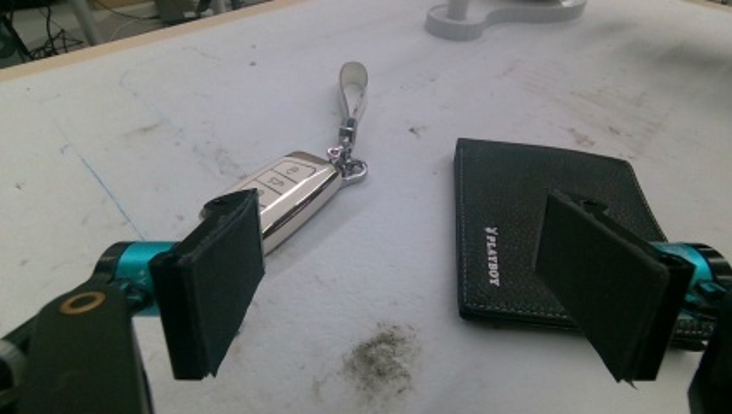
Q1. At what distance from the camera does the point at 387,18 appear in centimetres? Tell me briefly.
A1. The camera is 39.6 centimetres from the point at 387,18.

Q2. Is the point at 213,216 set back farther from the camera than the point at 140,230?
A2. No

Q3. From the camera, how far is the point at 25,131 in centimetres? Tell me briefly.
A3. It's 24.0 centimetres away.

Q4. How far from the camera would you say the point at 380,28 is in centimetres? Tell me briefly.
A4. Roughly 37.6 centimetres from the viewpoint.

